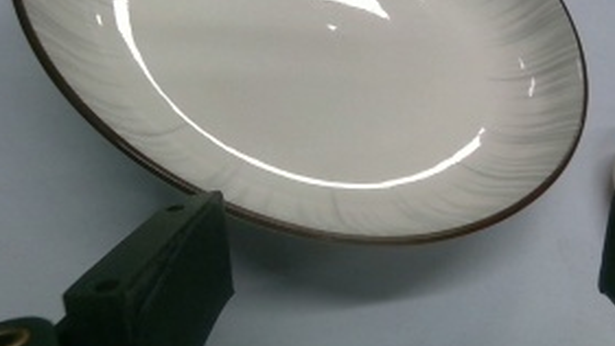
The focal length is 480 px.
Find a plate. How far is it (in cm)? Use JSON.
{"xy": [329, 68], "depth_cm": 17.5}
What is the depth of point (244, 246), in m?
0.14
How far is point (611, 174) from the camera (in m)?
0.20
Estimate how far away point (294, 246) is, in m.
0.14
